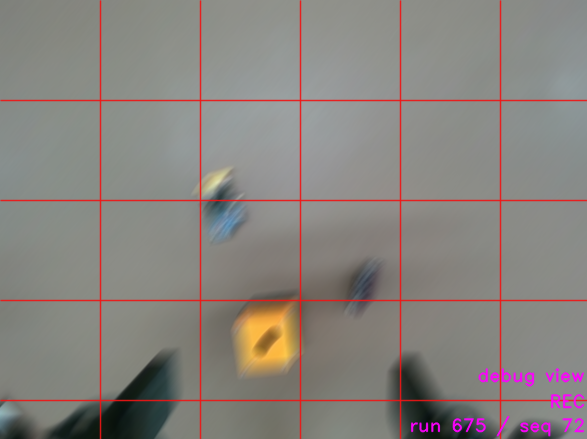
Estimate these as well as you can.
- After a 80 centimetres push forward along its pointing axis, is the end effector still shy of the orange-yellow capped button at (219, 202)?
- No.
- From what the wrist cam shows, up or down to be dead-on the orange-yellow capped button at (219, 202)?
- Up.
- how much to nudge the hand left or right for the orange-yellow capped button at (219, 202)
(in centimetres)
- 11 centimetres to the left.
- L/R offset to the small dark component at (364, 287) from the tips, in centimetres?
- 9 centimetres to the right.
